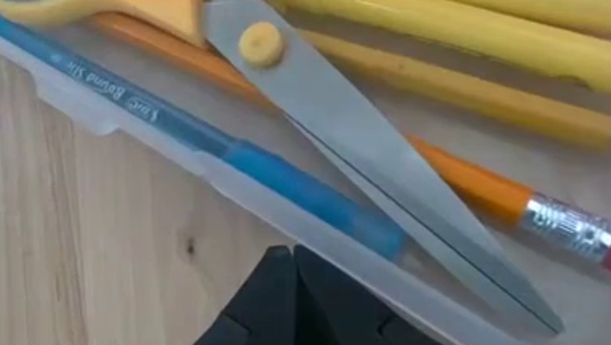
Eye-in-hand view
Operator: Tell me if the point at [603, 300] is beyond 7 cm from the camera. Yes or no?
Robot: Yes.
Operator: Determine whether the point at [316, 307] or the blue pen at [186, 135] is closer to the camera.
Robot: The point at [316, 307].
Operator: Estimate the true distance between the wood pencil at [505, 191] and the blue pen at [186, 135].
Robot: 7.3 cm.
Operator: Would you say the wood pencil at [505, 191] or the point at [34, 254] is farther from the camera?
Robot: The point at [34, 254].
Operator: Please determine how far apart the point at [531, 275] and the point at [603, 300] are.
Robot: 1.3 cm.
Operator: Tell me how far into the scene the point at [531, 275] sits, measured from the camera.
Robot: 10.6 cm.
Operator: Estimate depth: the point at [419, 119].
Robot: 12.4 cm.
